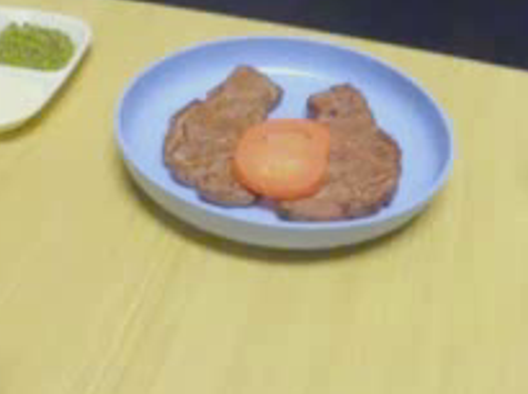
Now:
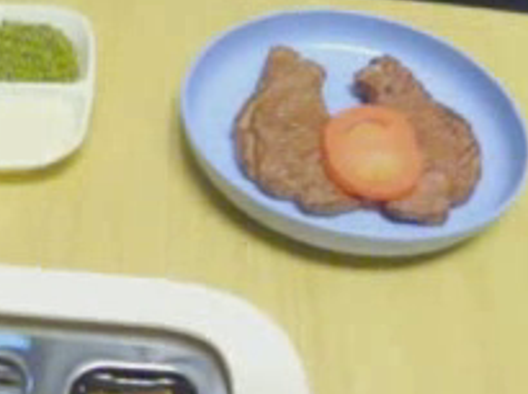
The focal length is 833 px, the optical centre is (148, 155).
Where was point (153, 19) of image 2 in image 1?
[152, 35]
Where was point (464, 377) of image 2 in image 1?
[275, 362]
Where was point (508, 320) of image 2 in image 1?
[356, 325]
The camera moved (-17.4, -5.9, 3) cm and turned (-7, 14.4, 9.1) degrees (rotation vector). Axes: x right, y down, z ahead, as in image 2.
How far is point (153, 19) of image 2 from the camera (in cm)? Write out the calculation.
Same point in image 1: (152, 35)
Lens distortion: too large to triangulate
Depth by eye ≈ 58.0 cm
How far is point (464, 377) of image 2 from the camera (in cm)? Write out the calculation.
Same point in image 1: (275, 362)
Lens distortion: too large to triangulate
Depth by eye ≈ 36.0 cm
